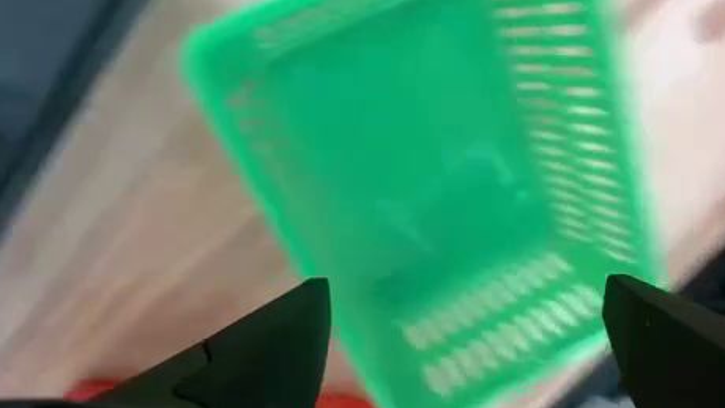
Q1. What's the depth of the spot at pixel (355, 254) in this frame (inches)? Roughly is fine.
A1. 9 inches.

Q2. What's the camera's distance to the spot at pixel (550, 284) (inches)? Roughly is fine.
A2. 9 inches.

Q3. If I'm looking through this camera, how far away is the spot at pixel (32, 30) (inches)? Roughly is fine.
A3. 7 inches.

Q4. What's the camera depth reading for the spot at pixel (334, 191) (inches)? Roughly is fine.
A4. 8 inches.

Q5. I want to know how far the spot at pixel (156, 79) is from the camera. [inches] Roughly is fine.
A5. 7 inches.

